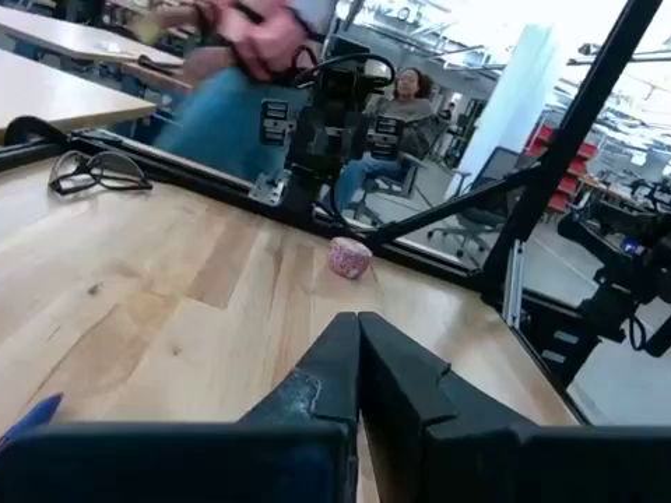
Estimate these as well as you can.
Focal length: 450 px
> I need to know if point (284,295) is closer than 87 cm to the camera. Yes or no?
Yes.
> I need to know if point (523,116) is closer than 200 cm to the camera. Yes or no?
No.
> I need to know if point (470,57) is closer than 300 cm to the camera. Yes or no?
No.
> I need to know if point (243,241) is closer than 30 cm to the camera. Yes or no?
No.
